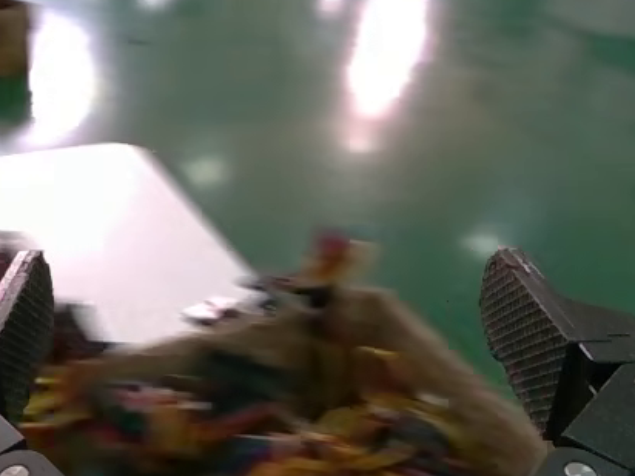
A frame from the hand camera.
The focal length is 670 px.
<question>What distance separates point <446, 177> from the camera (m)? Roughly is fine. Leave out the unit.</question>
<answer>2.5</answer>
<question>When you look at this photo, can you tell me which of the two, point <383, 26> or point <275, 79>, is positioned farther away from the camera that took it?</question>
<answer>point <383, 26></answer>
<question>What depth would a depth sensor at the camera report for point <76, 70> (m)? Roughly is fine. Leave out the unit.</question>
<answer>2.6</answer>
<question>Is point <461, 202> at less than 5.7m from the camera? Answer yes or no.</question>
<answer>Yes.</answer>
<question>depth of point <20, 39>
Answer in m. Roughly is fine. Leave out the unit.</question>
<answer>2.5</answer>
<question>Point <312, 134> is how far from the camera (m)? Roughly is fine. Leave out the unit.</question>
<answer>2.6</answer>
